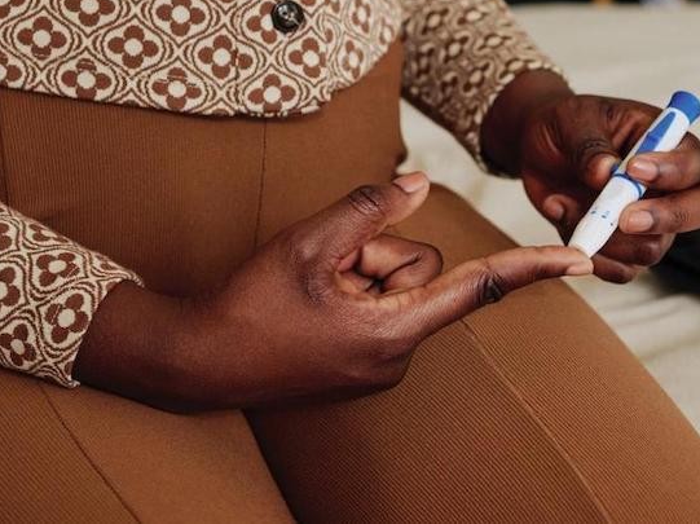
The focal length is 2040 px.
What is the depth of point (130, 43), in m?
1.020
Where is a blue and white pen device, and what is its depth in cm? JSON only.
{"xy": [625, 183], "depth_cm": 100.2}
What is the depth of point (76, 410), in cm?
93.8
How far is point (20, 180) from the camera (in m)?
1.011
